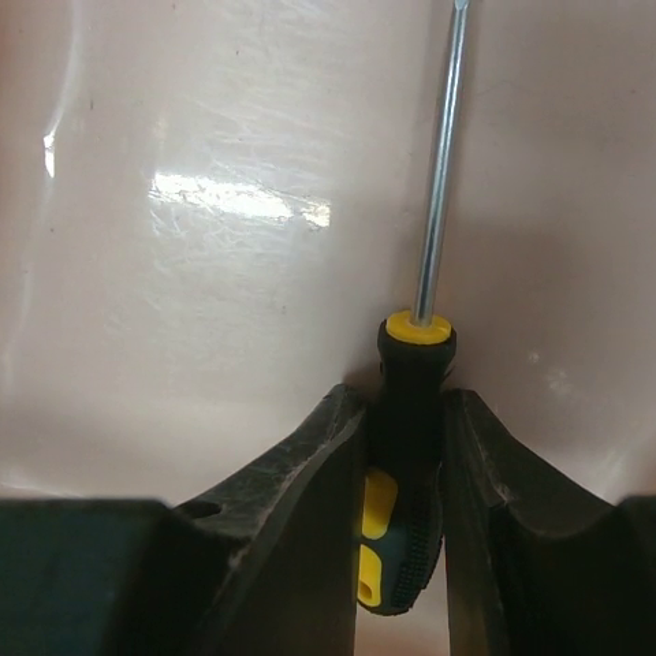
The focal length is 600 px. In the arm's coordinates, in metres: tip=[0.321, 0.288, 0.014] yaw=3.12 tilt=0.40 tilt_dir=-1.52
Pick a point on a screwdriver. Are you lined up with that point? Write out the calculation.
Screwdriver: pixel (414, 335)
Spot straight below the gripper: (404, 399)
Offset right in the image ≈ 0.002 m
Offset up in the image ≈ 0.025 m
Image right, in the arm's axes = (cos(yaw), sin(yaw)) = (cos(3.12), sin(3.12)) = (-1.000, 0.022)
Image up, in the arm's axes = (-sin(yaw), cos(yaw)) = (-0.022, -1.000)
Move = offset right × image right + offset up × image up = 0.002 × (-1.000, 0.022) + 0.025 × (-0.022, -1.000) = (-0.003, -0.025) m
New position = tip + move = (0.321, 0.288) + (-0.003, -0.025) = (0.318, 0.263) m
Length of the move = √((-0.003)² + (-0.025)²) = 0.025 m
Lined up (within 0.02 m)? 0.025 ≥ 0.02, so no
